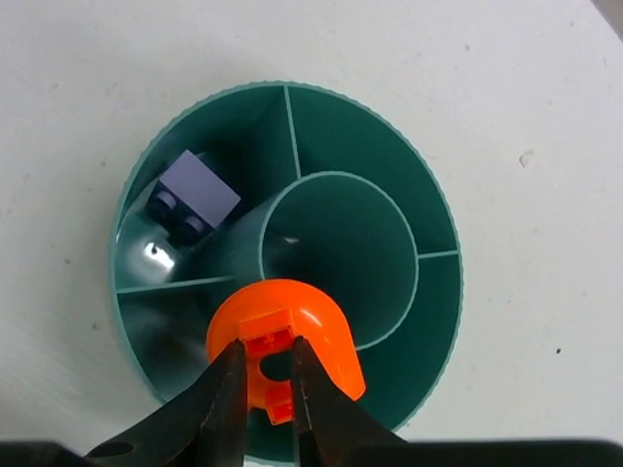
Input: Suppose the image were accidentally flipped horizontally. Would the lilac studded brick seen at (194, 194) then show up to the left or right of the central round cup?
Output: right
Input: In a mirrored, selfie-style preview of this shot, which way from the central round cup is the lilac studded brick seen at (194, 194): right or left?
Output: right
